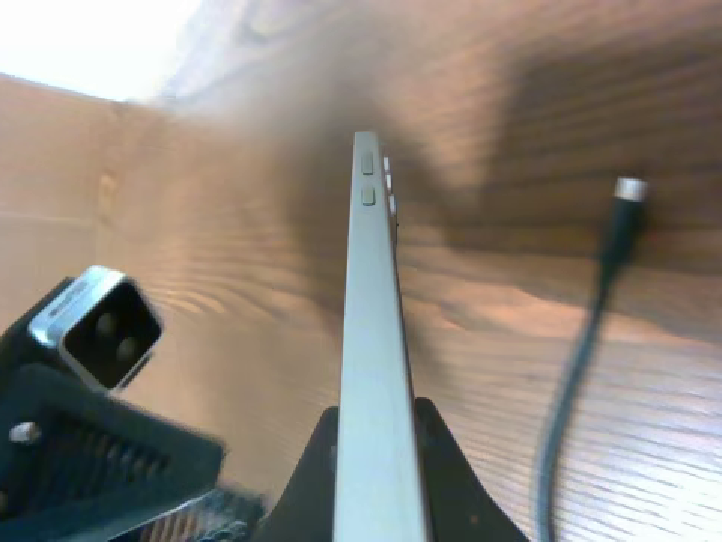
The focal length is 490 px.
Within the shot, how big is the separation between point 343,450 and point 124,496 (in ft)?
0.291

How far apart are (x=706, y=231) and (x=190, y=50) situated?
1.751ft

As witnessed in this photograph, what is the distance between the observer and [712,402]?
0.143 meters

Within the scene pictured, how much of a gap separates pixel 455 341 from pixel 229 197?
274 mm

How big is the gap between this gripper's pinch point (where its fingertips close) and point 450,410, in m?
0.135

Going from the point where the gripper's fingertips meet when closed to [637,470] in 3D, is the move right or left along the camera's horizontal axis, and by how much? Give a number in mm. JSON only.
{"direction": "right", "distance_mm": 90}

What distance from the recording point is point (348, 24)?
11.78 inches

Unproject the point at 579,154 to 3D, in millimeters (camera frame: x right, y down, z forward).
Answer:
(81, -43, 178)

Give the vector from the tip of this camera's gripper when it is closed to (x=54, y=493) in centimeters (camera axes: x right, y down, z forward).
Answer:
(-8.2, 2.5, 3.5)

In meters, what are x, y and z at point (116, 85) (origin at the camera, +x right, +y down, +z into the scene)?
(-0.387, -0.295, 0.770)

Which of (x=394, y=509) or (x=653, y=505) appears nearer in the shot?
(x=394, y=509)

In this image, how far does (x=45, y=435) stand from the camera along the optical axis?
13.6cm

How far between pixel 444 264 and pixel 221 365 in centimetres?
26.0

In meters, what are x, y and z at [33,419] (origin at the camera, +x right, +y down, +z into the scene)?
(-0.092, 0.042, 0.137)

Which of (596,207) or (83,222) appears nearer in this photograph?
(596,207)

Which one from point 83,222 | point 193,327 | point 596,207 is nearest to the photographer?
point 596,207

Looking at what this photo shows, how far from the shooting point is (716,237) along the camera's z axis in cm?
14.4

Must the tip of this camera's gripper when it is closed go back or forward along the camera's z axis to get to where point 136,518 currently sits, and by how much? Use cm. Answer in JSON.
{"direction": "forward", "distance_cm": 2.9}

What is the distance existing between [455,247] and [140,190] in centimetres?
55.5

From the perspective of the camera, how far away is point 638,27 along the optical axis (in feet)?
0.539

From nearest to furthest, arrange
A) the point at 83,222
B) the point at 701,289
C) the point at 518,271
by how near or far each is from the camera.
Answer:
the point at 701,289, the point at 518,271, the point at 83,222

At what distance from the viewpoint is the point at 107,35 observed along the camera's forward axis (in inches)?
26.43

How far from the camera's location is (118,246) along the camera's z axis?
734 mm

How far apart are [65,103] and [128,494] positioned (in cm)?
82.6

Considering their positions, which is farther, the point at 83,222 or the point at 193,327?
the point at 83,222

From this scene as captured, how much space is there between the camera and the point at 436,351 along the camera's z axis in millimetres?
229

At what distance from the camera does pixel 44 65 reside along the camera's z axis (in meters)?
0.709
